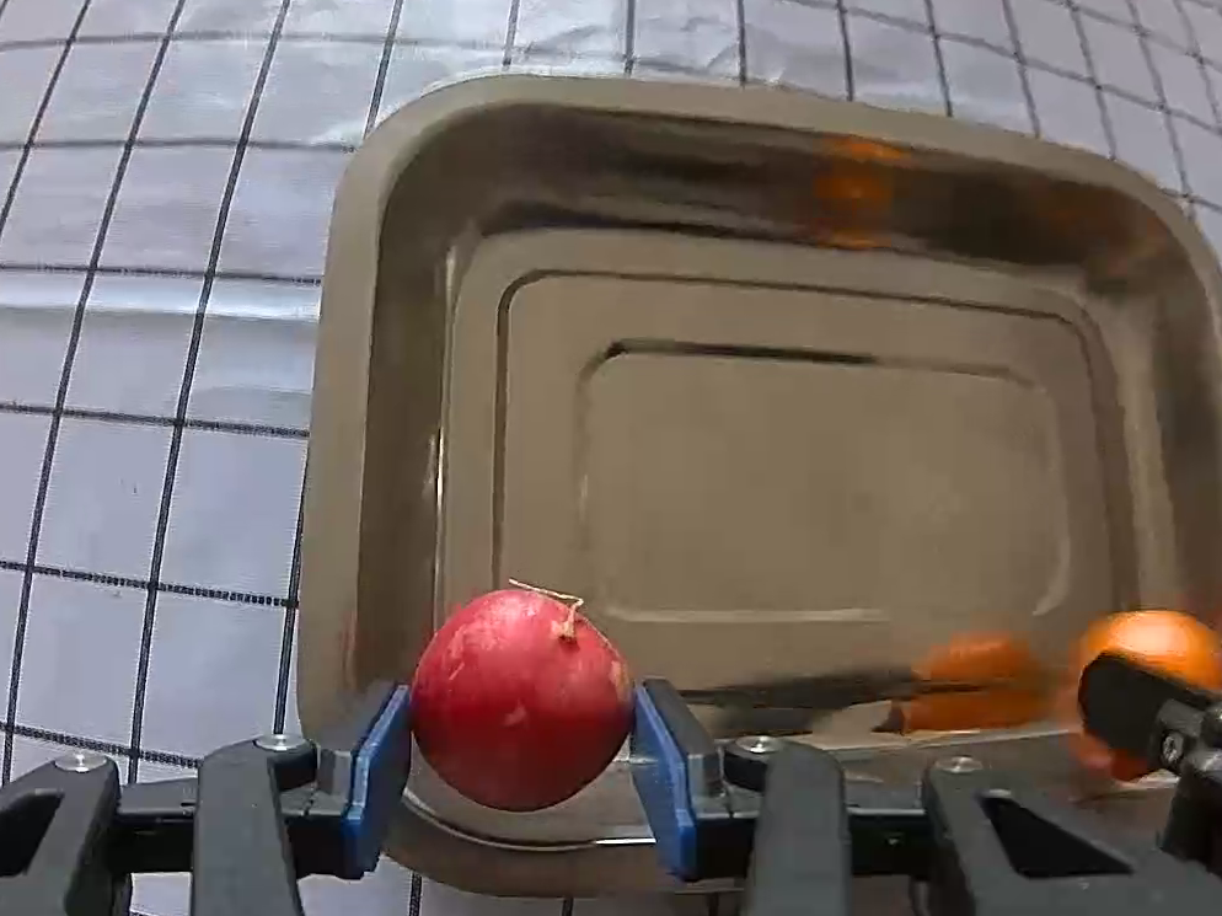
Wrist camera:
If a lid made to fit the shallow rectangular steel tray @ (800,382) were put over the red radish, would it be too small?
no
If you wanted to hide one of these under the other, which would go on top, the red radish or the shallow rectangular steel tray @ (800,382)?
the shallow rectangular steel tray
